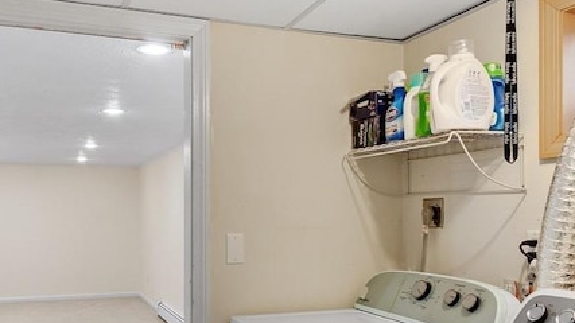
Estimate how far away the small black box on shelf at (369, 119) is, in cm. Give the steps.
Edges: (369, 90), (369, 147)
Physical size ~ 22.6 cm
Apparent size = 147 - 90 = 57 px
Focal length ~ 510 px
Depth = focal length * physical size / apparent size = 510 * 22.6 / 57 = 202.2 cm
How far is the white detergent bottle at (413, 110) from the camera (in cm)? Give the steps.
Edges: (418, 72), (407, 140)
Physical size ~ 24.3 cm
Apparent size = sqrt((418 - 407)**2 + (140 - 72)**2) = 69 px
Depth = focal length * physical size / apparent size = 510 * 24.3 / 69 = 179.6 cm
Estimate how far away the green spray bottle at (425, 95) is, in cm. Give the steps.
Edges: (436, 53), (419, 137)
Physical size ~ 29.0 cm
Apparent size = sqrt((436 - 419)**2 + (137 - 53)**2) = 86 px
Depth = focal length * physical size / apparent size = 510 * 29.0 / 86 = 172.0 cm
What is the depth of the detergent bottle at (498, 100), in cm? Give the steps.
Edges: (493, 62), (499, 130)
Physical size ~ 22.4 cm
Apparent size = sqrt((499 - 493)**2 + (130 - 62)**2) = 68 px
Depth = focal length * physical size / apparent size = 510 * 22.4 / 68 = 168.0 cm
